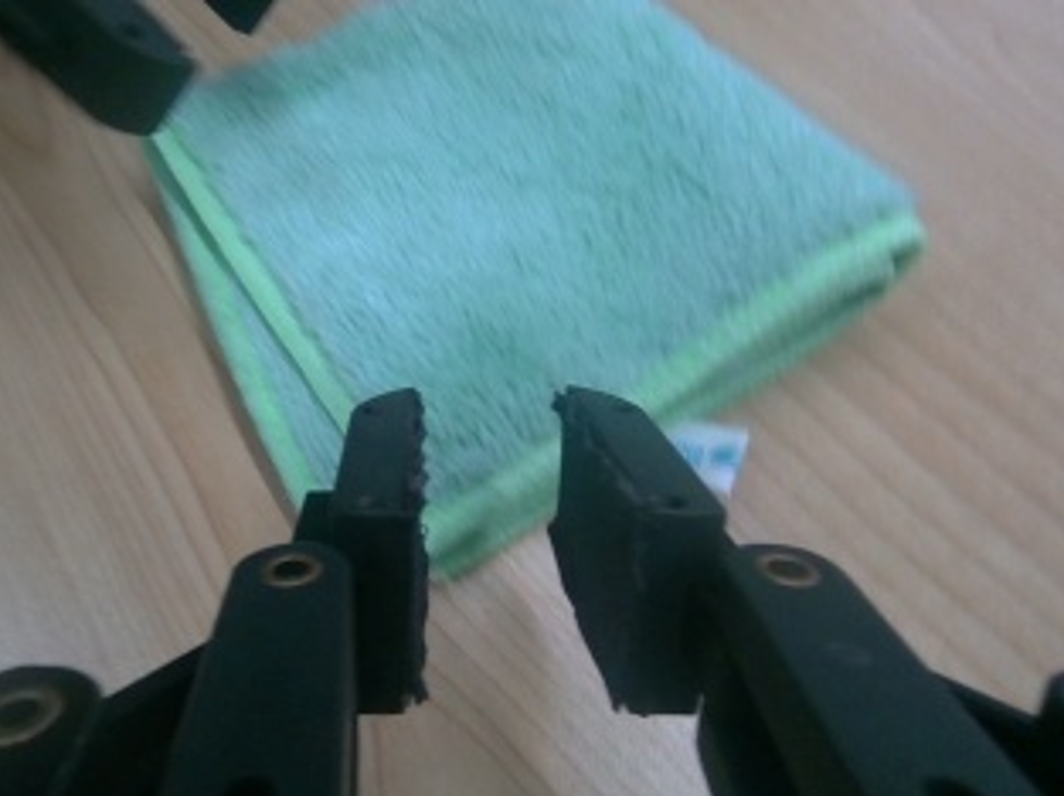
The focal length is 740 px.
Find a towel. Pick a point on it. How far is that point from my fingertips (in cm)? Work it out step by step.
Where the fingertips would meet: pixel (485, 450), depth ≈ 11.2 cm
Towel: pixel (504, 199), depth ≈ 16.1 cm
Forward = object depth − fingertip depth = 16.1 − 11.2 = 4.9 cm
Right of the fingertips ≈ 0.8 cm
Down from the fingertips ≈ -5.2 cm
Total distance = √(forward² + right² + down²) = √(4.9² + 0.8² + (-5.2)²) = 7.2 cm
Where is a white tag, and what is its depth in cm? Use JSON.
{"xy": [712, 443], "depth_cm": 15.0}
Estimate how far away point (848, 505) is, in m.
0.143
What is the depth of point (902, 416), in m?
0.151
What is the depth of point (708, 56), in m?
0.161
